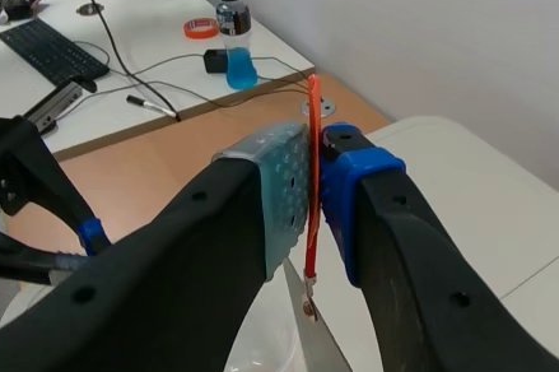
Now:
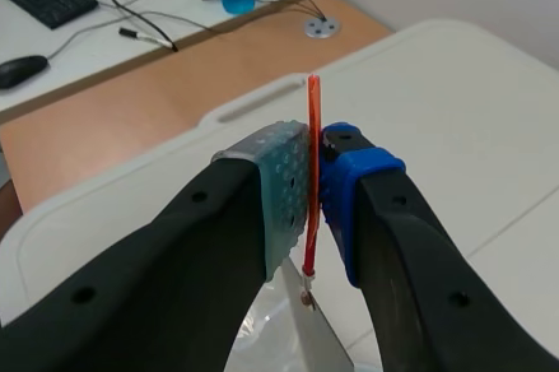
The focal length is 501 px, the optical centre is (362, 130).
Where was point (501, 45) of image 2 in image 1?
[480, 144]
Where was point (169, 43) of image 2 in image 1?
[173, 113]
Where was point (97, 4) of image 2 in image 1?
[108, 71]
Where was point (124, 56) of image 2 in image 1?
[129, 123]
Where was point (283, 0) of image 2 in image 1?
[283, 79]
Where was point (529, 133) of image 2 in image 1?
[500, 229]
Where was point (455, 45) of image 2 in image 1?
[438, 141]
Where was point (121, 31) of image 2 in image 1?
[129, 98]
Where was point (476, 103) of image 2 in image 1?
[455, 198]
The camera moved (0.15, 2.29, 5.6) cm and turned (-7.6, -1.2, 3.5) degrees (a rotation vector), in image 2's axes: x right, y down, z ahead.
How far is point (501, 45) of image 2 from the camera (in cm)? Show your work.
Same point in image 1: (480, 144)
Lens distortion: small
Corrected for the turn = (480, 144) rotated by (7.6, 1.2, -3.5) degrees = (490, 70)
Parallax in y = 70 − 45 = 25 px
Pixels from centre = 70 − 130 = -60 px
Depth = (focal length × move down − pixels from centre × move ahead) / parallax = (501 × 2.29 − (-60) × 5.6) / 25 = (1147.29 − (-336)) / 25 = 1483.29 / 25 = 59.3 cm
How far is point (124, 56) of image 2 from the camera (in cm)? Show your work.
Same point in image 1: (129, 123)
Lens distortion: small
Corrected for the turn = (129, 123) rotated by (7.6, 1.2, -3.5) degrees = (138, 70)
Parallax in x = 138 − 124 = 14 px
Pixels from centre = 138 − 362 = -224 px
Depth = (focal length × move right − pixels from centre × move ahead) / parallax = (501 × 0.15 − (-224) × 5.6) / 14 = (75.15 − (-1254.4)) / 14 = 1329.55 / 14 = 95.0 cm
